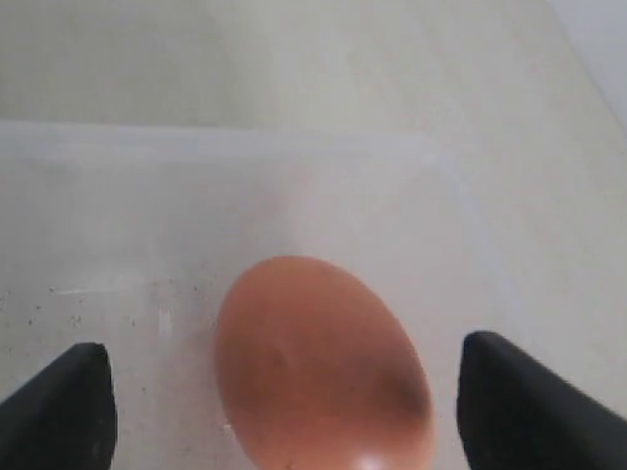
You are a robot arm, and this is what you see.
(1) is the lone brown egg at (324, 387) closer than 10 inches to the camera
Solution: Yes
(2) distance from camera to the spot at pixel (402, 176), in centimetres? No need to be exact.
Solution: 23
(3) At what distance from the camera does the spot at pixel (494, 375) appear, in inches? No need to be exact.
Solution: 4
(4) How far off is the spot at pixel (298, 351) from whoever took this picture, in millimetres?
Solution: 122
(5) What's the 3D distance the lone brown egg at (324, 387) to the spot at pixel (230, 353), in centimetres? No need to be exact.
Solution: 2
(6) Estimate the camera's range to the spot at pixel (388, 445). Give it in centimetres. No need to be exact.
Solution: 12
